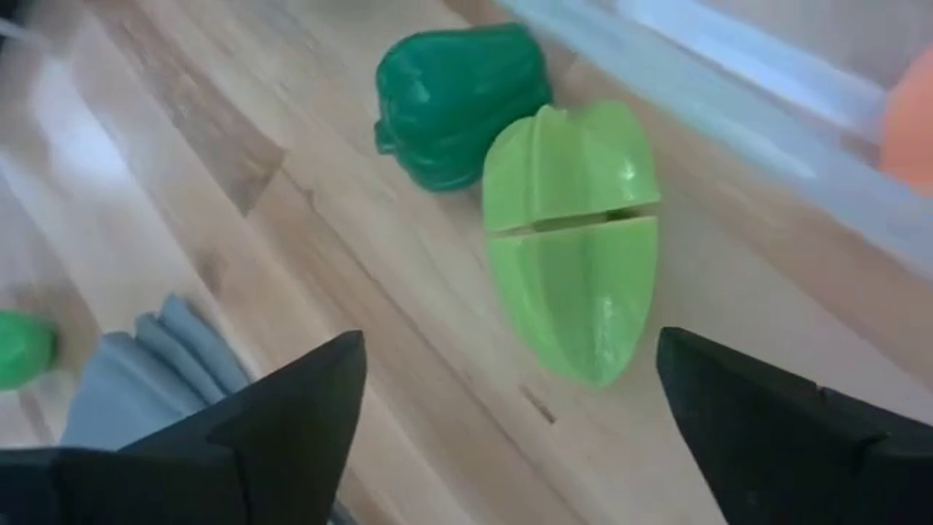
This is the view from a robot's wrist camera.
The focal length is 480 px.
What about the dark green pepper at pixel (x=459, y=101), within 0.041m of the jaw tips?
no
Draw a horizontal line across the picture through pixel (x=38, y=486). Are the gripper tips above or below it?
above
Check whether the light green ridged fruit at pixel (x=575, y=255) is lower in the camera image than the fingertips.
no
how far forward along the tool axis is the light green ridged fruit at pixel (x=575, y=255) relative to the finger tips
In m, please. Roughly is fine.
roughly 0.02m
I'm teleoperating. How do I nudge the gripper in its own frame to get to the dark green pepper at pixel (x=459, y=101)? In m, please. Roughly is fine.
left by 0.01m; up by 0.05m; forward by 0.05m
